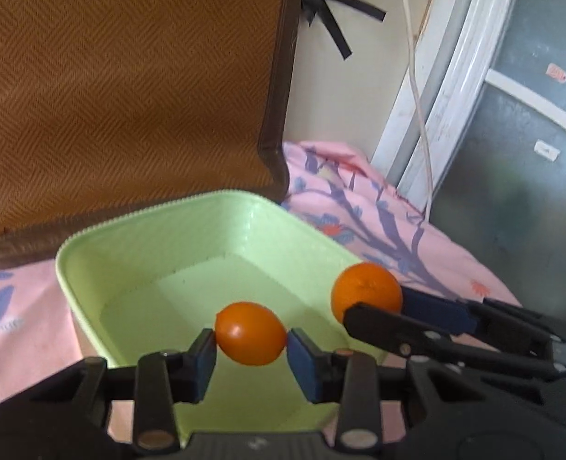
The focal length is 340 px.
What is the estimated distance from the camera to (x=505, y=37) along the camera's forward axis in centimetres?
38.0

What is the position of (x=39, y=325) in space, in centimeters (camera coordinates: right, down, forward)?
(-15.3, 5.8, 17.1)

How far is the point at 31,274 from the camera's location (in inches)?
8.05

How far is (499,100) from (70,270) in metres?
0.559

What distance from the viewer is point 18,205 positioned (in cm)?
24.7

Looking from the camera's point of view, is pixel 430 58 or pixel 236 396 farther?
pixel 430 58

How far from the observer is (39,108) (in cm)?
22.8

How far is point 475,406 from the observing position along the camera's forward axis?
0.205 feet

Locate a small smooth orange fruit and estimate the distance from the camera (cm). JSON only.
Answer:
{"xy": [250, 332], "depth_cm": 13.1}

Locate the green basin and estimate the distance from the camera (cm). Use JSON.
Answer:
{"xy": [89, 262], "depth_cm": 18.4}

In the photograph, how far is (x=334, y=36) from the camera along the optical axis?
0.393 m

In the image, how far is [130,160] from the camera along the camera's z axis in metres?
0.314

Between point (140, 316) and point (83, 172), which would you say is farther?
point (83, 172)

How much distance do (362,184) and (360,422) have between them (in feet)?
1.451

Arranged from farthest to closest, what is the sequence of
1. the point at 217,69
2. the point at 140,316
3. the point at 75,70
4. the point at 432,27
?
the point at 432,27 > the point at 217,69 > the point at 75,70 > the point at 140,316

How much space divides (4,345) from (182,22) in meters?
0.295

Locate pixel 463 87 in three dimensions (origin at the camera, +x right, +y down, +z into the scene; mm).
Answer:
(285, -226, 454)

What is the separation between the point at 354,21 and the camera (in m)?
0.396

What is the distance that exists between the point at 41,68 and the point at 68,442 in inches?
11.44
